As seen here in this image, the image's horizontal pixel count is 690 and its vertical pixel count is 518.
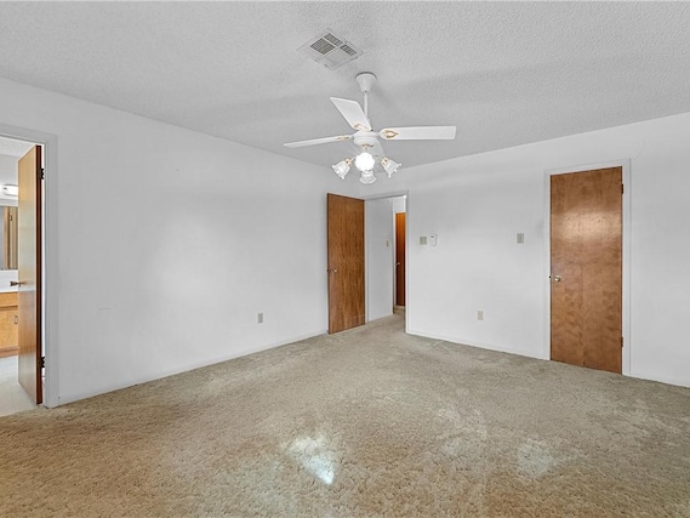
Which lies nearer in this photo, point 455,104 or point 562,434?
point 562,434

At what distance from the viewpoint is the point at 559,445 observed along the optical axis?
2.06m

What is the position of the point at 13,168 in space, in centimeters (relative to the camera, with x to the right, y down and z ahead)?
(-413, -114, 433)

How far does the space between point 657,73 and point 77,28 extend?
3.61m

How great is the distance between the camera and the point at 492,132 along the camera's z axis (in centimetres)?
344

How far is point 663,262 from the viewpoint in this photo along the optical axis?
300 cm

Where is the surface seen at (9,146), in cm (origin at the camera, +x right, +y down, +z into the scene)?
(-372, -125, 385)

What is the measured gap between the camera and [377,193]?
17.0ft

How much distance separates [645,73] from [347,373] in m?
3.31

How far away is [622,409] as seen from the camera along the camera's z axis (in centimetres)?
251

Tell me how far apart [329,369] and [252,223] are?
1870 millimetres

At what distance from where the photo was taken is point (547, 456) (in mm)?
1949

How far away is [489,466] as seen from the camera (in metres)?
1.88

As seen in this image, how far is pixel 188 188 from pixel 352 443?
2785 mm

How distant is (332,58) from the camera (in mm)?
2039

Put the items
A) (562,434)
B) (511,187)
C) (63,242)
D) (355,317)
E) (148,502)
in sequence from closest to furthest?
1. (148,502)
2. (562,434)
3. (63,242)
4. (511,187)
5. (355,317)

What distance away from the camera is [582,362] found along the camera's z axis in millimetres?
3456

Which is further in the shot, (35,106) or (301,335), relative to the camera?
(301,335)

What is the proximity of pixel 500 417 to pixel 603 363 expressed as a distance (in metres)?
1.74

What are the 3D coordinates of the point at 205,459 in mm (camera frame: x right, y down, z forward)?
(-807, 1162, 1990)

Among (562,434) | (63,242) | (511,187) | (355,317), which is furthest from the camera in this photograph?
(355,317)

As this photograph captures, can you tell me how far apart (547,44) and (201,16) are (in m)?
1.93

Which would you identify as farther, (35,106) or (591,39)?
(35,106)
